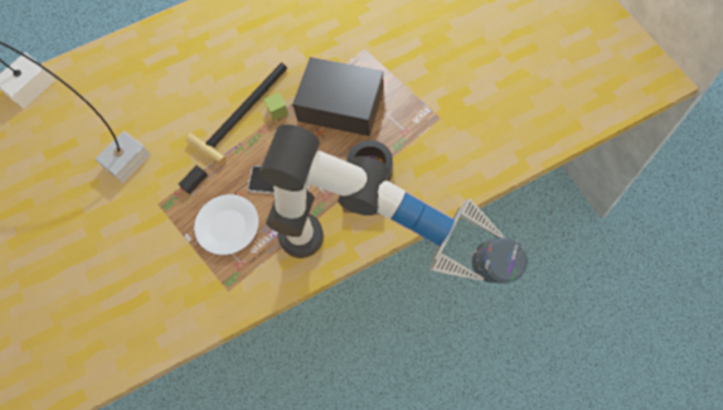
dist the plate near (226,225) to the cube near (276,106): 0.31m
the jar near (499,260) or the plate near (226,225) farther away: the plate
the cube near (276,106) depth from viewpoint: 1.47m
the point at (469,362) range from camera: 2.02m
